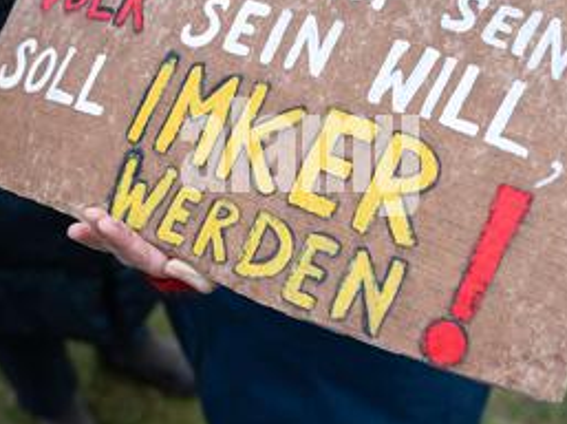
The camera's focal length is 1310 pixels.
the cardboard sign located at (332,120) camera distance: 1.007 m.
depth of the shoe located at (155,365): 1.885 m.
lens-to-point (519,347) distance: 0.965 m.
